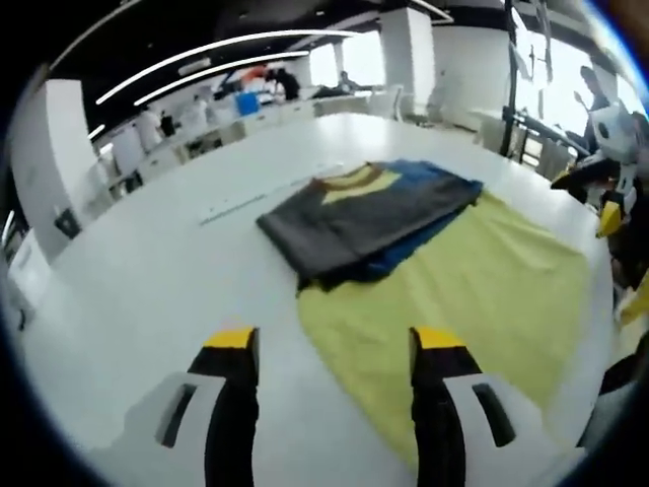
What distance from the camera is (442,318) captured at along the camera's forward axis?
0.15 m

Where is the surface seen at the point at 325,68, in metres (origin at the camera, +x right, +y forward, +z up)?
(-0.210, 4.490, 4.642)

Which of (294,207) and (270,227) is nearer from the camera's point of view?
(270,227)

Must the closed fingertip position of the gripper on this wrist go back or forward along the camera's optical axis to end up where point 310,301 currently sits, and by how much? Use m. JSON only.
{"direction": "forward", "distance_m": 0.056}

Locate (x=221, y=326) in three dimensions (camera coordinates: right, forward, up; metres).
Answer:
(-0.104, 0.170, -0.080)

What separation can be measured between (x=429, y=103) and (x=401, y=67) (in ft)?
4.49

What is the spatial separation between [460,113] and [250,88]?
205.86 inches

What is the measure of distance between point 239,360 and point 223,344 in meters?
0.01

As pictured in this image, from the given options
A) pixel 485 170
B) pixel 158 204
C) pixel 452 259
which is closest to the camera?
pixel 452 259

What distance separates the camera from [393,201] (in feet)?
0.94

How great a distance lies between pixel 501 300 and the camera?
0.15m

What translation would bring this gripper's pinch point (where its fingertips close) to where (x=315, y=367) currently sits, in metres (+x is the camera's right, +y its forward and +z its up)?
(-0.010, 0.015, -0.044)

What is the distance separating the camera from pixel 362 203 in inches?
11.40

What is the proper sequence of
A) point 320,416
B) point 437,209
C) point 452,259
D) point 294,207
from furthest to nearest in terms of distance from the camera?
point 294,207, point 437,209, point 452,259, point 320,416

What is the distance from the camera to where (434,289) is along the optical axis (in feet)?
0.58

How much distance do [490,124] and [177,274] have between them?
7.084ft

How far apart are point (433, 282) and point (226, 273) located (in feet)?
0.71

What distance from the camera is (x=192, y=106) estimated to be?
4125 mm

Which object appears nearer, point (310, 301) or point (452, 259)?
point (310, 301)

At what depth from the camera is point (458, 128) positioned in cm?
358.3

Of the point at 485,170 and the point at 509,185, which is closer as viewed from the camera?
the point at 509,185

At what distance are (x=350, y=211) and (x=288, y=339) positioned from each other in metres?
0.18

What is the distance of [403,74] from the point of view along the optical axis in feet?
10.23

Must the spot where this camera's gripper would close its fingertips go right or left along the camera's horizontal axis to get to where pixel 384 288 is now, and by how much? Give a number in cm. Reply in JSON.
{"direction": "right", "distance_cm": 4.9}

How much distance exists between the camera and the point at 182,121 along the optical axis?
1411mm

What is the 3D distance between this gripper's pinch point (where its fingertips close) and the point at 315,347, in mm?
43

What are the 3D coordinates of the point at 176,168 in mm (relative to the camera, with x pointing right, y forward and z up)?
(-598, 636, 272)
